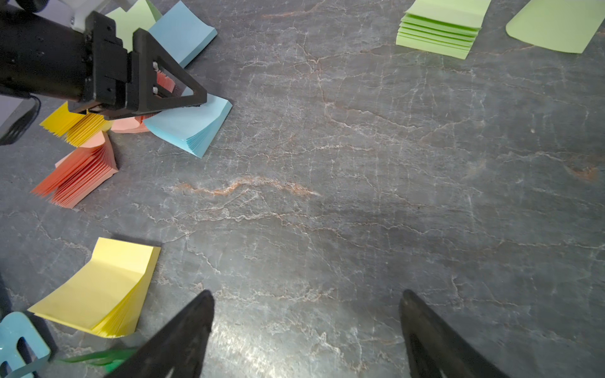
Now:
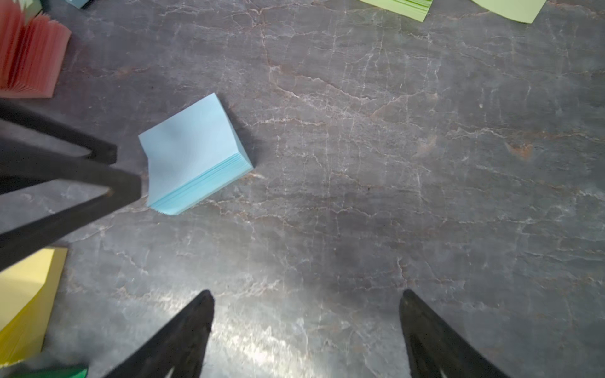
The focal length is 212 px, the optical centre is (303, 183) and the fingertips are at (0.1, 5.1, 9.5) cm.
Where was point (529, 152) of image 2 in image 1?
[594, 176]
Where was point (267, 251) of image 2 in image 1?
[322, 260]
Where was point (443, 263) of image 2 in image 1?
[503, 285]
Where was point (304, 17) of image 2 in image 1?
[354, 63]
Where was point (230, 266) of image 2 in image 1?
[289, 272]
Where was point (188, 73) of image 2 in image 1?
[259, 111]
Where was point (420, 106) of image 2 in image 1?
[467, 132]
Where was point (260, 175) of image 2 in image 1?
[316, 193]
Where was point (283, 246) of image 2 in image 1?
[337, 257]
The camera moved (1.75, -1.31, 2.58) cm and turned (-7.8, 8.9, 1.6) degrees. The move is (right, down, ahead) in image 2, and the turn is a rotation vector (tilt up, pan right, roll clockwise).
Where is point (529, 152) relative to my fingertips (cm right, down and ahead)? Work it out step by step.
Match in image 1: (594, 176)
Lens distortion: small
Without the rotation = (594, 176) rotated by (7.8, -8.9, -1.6) degrees = (518, 144)
Disparity in x = 518 - 529 = -11 px
Pixels from centre = 518 - 303 = 215 px
Depth = (focal length · move right - pixels from centre · move ahead) / disparity = (212 · 1.75 - 215 · 2.58) / (-11) = (371 - 554.7) / (-11) = -183.7 / (-11) = 16.7 cm
Right of the camera = (x - centre x) · depth / focal length = (529 - 303) · 16.7 / 212 = 17.8 cm
Down from the camera = (y - centre y) · depth / focal length = (152 - 183) · 16.7 / 212 = -2.4 cm
Offset = (right, down, depth) - fingertips = (17.8, -2.4, 16.7) - (0.1, 5.1, 9.5) = (17.7, -7.5, 7.2) cm
Is that point where the fingertips would close? no
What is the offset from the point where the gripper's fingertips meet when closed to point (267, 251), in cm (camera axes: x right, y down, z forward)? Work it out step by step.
Match in image 1: (322, 260)
Lens distortion: small
Without the rotation = (322, 260) rotated by (7.8, -8.9, -1.6) degrees = (291, 228)
Disparity in x = 291 - 267 = 24 px
Pixels from centre = 291 - 303 = -12 px
Depth = (focal length · move right - pixels from centre · move ahead) / disparity = (212 · 1.75 - (-12) · 2.58) / 24 = (371 - (-30.96)) / 24 = 401.96 / 24 = 16.7 cm
Right of the camera ≈ -2.9 cm
Down from the camera ≈ 5.0 cm
Offset = (right, down, depth) - fingertips = (-2.9, 5.0, 16.7) - (0.1, 5.1, 9.5) = (-3.0, -0.1, 7.2) cm
Is that point where the fingertips would close? no
